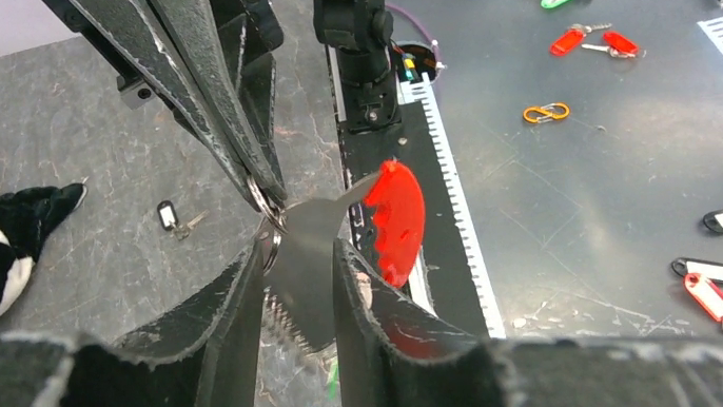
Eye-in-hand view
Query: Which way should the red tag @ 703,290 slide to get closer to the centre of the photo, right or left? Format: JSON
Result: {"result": "left"}
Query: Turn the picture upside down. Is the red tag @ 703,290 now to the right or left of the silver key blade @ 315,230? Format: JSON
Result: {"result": "left"}
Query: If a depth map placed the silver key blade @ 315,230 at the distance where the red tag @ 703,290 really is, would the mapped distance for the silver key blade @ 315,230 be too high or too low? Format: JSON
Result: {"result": "too high"}
